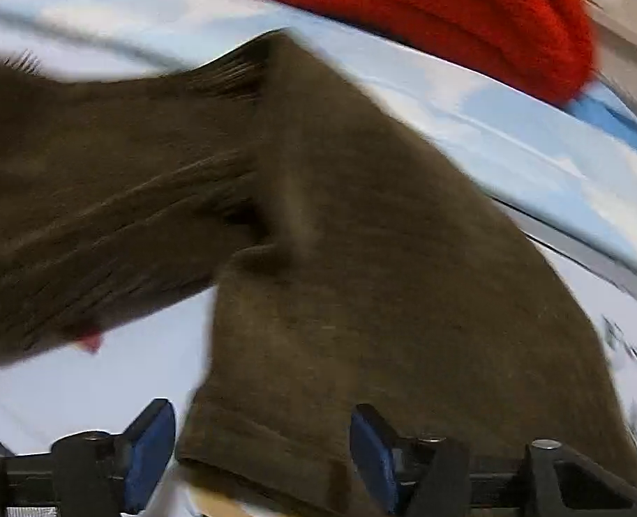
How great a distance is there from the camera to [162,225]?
251 mm

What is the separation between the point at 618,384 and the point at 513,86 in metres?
0.45

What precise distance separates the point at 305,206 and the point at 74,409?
0.15 metres

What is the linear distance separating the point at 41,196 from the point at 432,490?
0.25m

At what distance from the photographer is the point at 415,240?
0.910ft

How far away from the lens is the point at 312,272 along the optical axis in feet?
0.83

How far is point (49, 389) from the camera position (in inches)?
7.66

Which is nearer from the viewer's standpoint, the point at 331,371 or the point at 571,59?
the point at 331,371

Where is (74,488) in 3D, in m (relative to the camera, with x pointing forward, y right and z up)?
(0.071, -0.038, -0.037)

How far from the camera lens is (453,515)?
0.07 metres

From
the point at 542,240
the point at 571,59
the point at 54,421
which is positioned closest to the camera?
the point at 54,421

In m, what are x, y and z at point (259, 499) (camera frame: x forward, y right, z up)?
(0.185, -0.022, -0.093)

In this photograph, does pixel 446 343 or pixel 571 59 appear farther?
pixel 571 59

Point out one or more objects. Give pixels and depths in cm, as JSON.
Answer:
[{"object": "leg hem", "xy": [268, 463], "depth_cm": 18.7}]

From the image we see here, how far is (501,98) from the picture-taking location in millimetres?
585

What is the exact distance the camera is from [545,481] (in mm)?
77

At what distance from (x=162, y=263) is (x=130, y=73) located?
25.0 centimetres

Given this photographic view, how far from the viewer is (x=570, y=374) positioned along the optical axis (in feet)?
0.81
